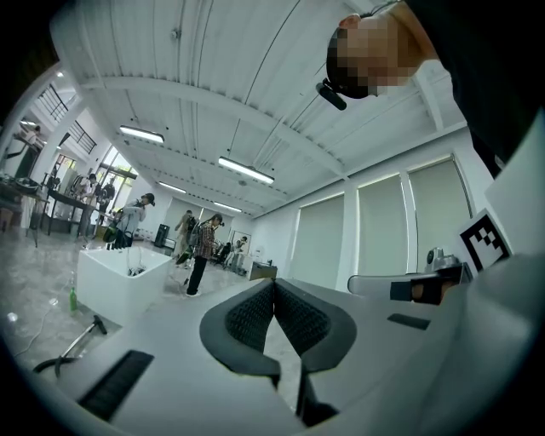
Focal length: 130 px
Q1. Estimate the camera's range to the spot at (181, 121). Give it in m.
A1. 1.773

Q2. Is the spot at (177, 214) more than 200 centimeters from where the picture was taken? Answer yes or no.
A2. yes

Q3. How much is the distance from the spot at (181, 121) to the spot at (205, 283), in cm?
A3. 355.2

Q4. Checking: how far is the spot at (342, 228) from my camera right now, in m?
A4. 2.283

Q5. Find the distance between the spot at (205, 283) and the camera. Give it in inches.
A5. 107.7

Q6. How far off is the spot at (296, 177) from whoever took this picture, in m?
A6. 2.977

